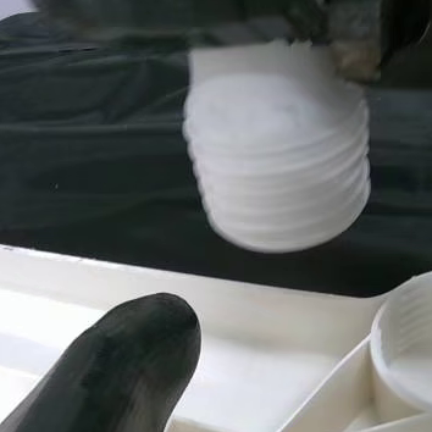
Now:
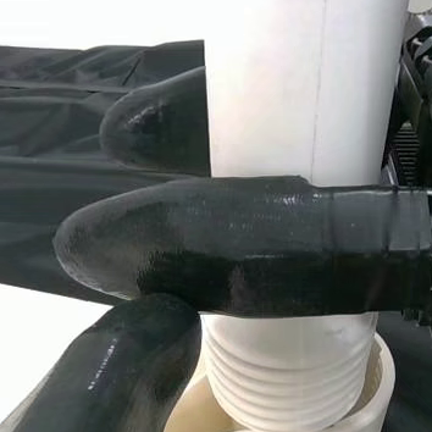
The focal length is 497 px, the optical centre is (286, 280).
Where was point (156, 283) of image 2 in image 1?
moved
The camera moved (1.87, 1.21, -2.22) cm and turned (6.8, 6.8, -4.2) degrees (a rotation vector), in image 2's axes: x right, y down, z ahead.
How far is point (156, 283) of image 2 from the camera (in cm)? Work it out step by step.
Match in image 1: it moved, so can't triangulate
Depth by eye ≈ 8.5 cm
